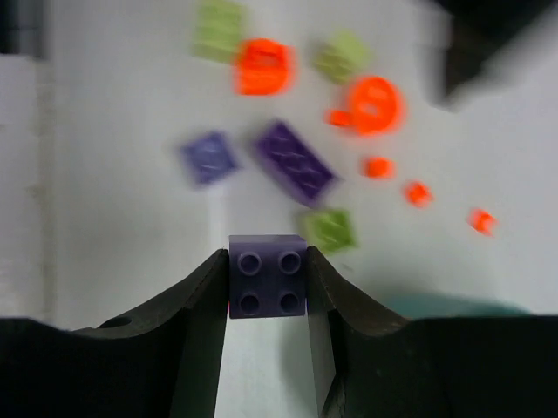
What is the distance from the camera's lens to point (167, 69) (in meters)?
0.25

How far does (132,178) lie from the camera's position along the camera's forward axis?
0.768 feet

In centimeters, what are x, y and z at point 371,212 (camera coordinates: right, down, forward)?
(7.6, 0.1, 28.8)

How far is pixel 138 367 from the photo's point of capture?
5.2cm

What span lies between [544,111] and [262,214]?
1.094 feet

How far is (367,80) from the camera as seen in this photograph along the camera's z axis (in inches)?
10.98

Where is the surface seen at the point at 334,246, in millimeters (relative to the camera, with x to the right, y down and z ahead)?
(39, 25, 253)

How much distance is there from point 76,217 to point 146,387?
19.8 cm

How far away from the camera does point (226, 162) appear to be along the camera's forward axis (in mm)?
234

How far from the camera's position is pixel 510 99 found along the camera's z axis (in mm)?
351

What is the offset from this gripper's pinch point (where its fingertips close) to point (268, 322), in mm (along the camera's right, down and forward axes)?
(-4, 63, 104)

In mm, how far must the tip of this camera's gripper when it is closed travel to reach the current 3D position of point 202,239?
108

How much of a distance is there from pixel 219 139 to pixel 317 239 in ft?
0.32

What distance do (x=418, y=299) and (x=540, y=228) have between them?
166 millimetres

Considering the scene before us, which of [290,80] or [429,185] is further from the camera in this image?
[429,185]

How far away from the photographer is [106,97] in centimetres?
23.3

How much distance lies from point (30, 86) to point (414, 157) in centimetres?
29.6

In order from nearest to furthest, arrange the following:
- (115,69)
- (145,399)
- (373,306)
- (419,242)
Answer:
1. (145,399)
2. (373,306)
3. (115,69)
4. (419,242)

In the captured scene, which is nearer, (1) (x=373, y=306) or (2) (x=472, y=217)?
(1) (x=373, y=306)

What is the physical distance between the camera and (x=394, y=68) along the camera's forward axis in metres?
0.31

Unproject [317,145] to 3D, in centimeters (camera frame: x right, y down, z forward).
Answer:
(3.0, -5.3, 27.9)

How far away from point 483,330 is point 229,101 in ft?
0.83

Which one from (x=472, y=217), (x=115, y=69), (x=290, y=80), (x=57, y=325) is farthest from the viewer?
(x=472, y=217)

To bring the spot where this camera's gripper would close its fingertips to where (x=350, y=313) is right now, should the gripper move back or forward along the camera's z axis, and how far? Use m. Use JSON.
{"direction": "back", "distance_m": 0.071}

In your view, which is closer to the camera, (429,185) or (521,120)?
(429,185)

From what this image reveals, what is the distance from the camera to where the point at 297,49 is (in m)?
0.28

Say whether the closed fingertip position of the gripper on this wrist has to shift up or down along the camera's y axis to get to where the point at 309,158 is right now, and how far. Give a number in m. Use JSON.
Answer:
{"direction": "up", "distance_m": 0.058}
